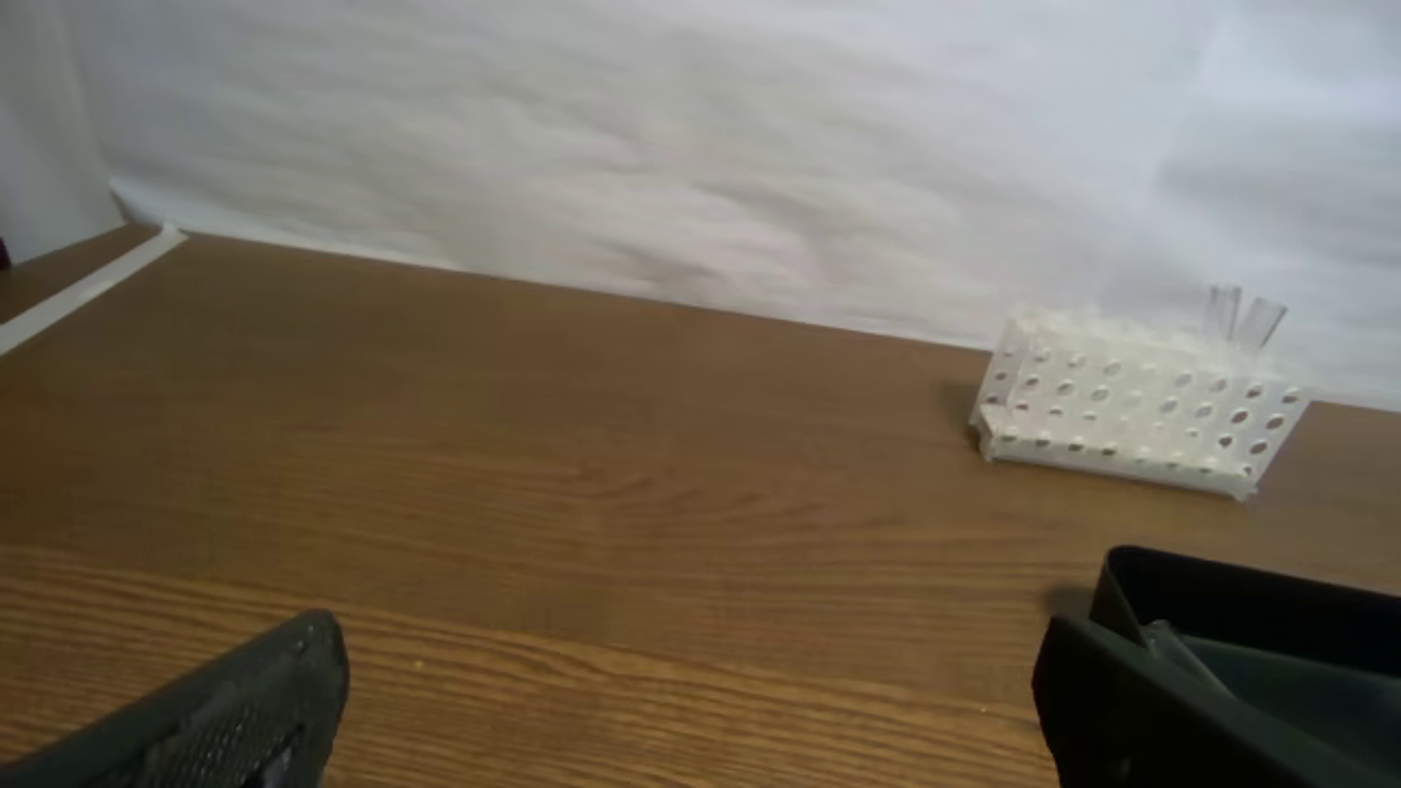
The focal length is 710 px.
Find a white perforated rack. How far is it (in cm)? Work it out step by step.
Pixel: (1121, 397)
Opposite edges: (1129, 476), (1153, 329)
Apparent span = √((1153 - 1129)² + (476 - 329)²) = 149 px
Actual span ≈ 9.8 cm
Depth = focal length × actual span / apparent span = 710 × 9.8 / 149 = 46.7 cm
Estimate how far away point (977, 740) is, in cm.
28.8
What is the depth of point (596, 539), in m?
0.366
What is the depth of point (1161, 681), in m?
0.075
